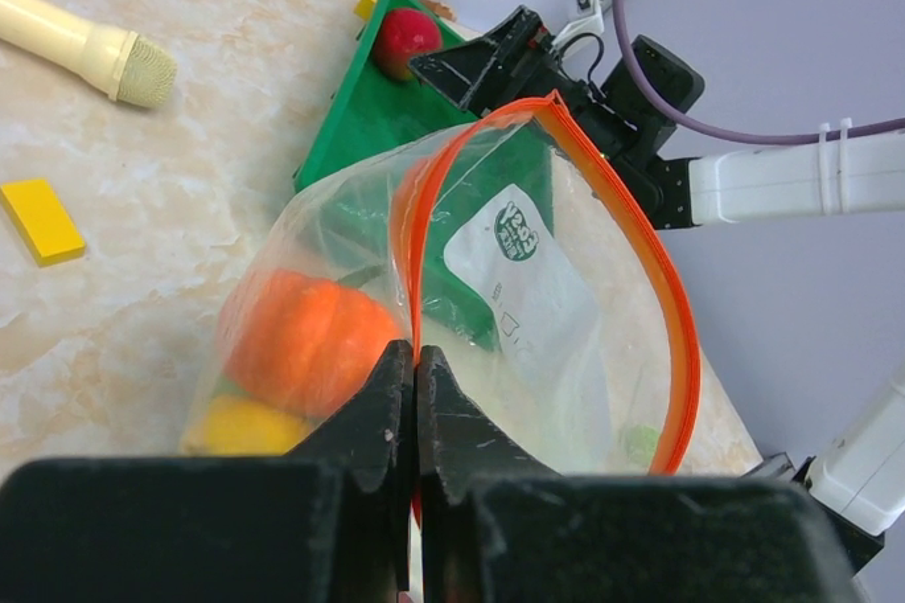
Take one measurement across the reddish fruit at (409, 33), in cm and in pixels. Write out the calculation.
Real span ≈ 7.4 cm
Opposite edges: (379, 68), (427, 15)
Span in pixels = √((427 − 379)² + (68 − 15)²) = 72 px
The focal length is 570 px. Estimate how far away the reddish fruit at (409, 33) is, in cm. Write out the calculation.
Depth = focal length × real span / span in pixels = 570 × 7.4 / 72 = 58.6 cm
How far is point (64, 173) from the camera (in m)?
0.356
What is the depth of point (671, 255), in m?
0.865
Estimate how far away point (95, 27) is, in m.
0.375
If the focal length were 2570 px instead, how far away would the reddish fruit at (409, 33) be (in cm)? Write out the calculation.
Depth = focal length × real span / span in pixels = 2570 × 7.4 / 72 = 264.1 cm
